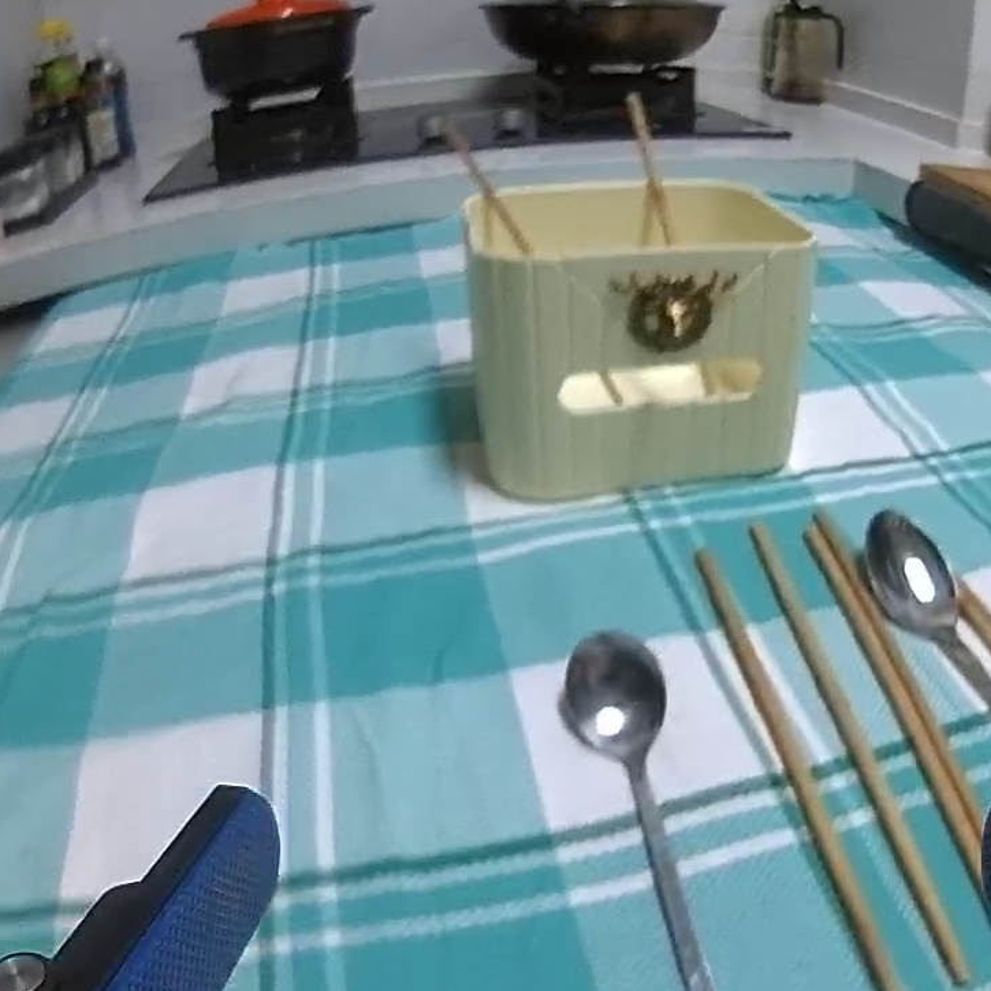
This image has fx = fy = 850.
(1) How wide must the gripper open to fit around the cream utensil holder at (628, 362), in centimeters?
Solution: The physical width of the cream utensil holder at (628, 362) comes out to 15.5 cm.
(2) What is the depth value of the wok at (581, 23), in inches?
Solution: Seen from the camera, the wok at (581, 23) lies at a depth of 33.4 in.
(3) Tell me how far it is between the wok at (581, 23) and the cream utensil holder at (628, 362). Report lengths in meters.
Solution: The wok at (581, 23) and the cream utensil holder at (628, 362) are 0.720 m apart.
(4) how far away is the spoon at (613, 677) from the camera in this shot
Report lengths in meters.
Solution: The spoon at (613, 677) lies at roughly 0.291 m from the camera.
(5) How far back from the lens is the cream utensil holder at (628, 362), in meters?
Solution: The cream utensil holder at (628, 362) appears at a camera distance of 0.371 m.
